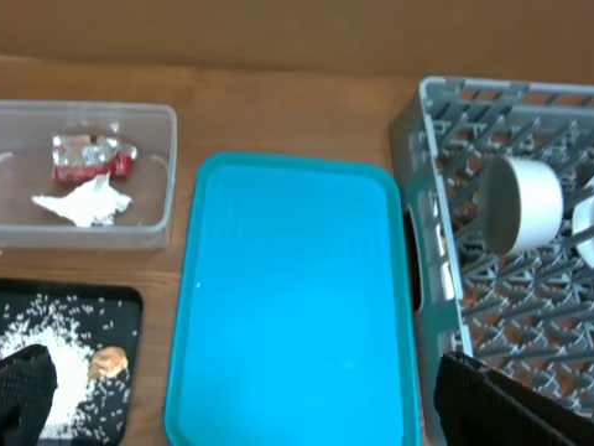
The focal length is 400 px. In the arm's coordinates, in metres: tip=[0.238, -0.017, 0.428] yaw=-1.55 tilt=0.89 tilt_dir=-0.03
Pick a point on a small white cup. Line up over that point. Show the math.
Small white cup: pixel (521, 197)
Spot straight below the gripper: (220, 399)
Offset right in the image ≈ 0.301 m
Offset up in the image ≈ 0.188 m
Image right, in the arm's axes = (cos(yaw), sin(yaw)) = (cos(-1.55), sin(-1.55)) = (0.021, -1.000)
Image up, in the arm's axes = (-sin(yaw), cos(yaw)) = (1.000, 0.021)
Move = offset right × image right + offset up × image up = 0.301 × (0.021, -1.000) + 0.188 × (1.000, 0.021) = (0.194, -0.297) m
Target = tip + move = (0.238, -0.017) + (0.194, -0.297) = (0.432, -0.314) m
Distance to move = √(0.194² + (-0.297)²) = 0.355 m
Lined up to begin with (within 0.02 m)? 0.355 ≥ 0.02, so no
